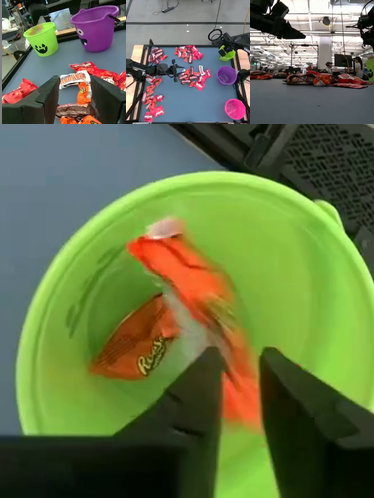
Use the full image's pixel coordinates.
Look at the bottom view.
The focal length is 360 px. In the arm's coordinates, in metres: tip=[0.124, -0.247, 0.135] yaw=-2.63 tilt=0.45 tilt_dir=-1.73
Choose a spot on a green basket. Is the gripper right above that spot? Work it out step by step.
Green basket: at (340, 286)
Spot straight below the gripper: (175, 328)
Offset right in the image ≈ 0.061 m
Offset up in the image ≈ 0.024 m
Image right, in the arm's axes = (cos(yaw), sin(yaw)) = (cos(-2.63), sin(-2.63)) = (-0.872, -0.490)
Image up, in the arm's axes = (-sin(yaw), cos(yaw)) = (0.490, -0.872)
Move = offset right × image right + offset up × image up = 0.061 × (-0.872, -0.490) + 0.024 × (0.490, -0.872) = (-0.041, -0.051) m
New position = tip + move = (0.124, -0.247) + (-0.041, -0.051) = (0.083, -0.298) m
Distance to move = √((-0.041)² + (-0.051)²) = 0.065 m
Lined up (within 0.02 m)? 0.065 ≥ 0.02, so no
